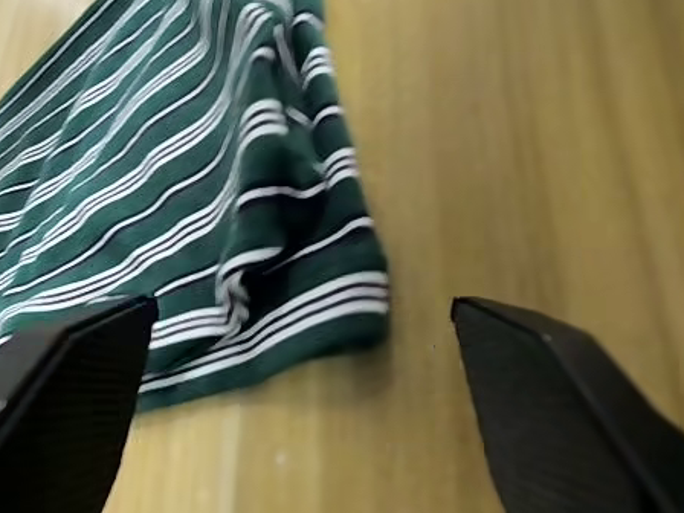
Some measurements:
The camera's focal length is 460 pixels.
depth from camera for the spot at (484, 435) 8.8 centimetres.
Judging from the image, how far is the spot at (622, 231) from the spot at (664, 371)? 3.0 centimetres.
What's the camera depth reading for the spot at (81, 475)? 6.7 centimetres.
